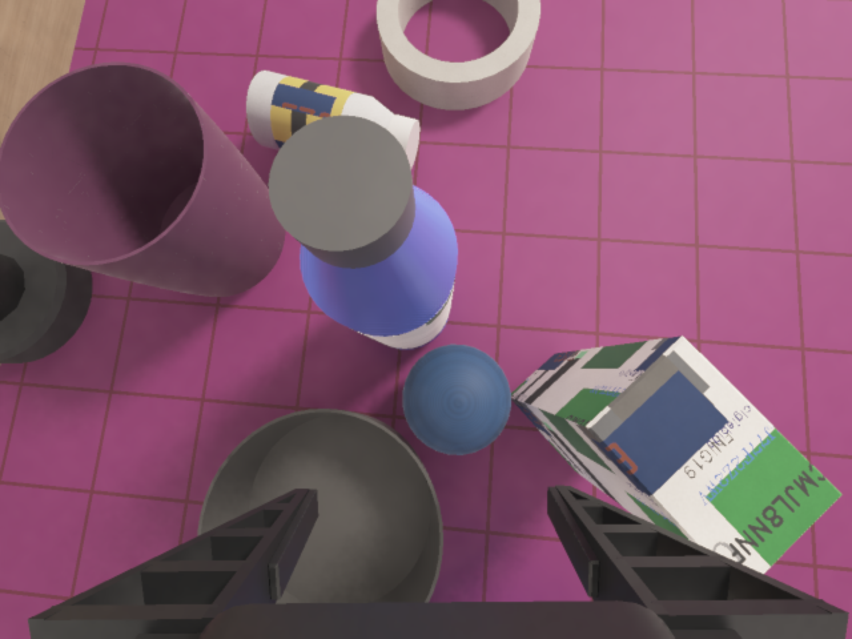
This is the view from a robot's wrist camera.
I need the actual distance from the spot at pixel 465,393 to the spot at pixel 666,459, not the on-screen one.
0.082 metres.

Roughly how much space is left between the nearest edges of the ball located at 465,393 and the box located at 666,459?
0.004 metres.

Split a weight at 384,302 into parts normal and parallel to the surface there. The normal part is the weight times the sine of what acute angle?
24 deg.

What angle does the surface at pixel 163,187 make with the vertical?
5 deg.

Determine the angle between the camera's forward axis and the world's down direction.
8 deg.

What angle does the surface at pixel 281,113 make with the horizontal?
31 deg.

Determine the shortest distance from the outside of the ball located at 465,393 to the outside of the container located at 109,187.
0.110 metres.

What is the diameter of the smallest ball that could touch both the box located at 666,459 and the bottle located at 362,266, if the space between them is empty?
0.055 metres.

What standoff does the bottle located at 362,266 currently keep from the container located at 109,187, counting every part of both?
0.059 metres.

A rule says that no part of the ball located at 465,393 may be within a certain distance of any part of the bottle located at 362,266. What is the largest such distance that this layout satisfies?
0.006 metres.

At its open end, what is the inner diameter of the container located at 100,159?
0.089 metres.

